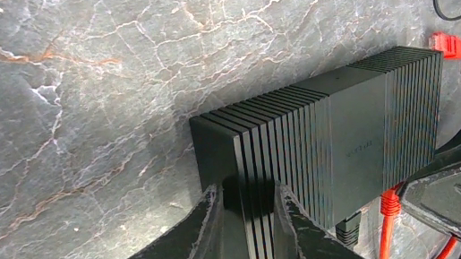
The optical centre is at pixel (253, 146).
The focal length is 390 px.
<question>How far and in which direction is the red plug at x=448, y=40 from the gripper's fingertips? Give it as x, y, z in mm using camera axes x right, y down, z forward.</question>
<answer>129, -86, 100</answer>
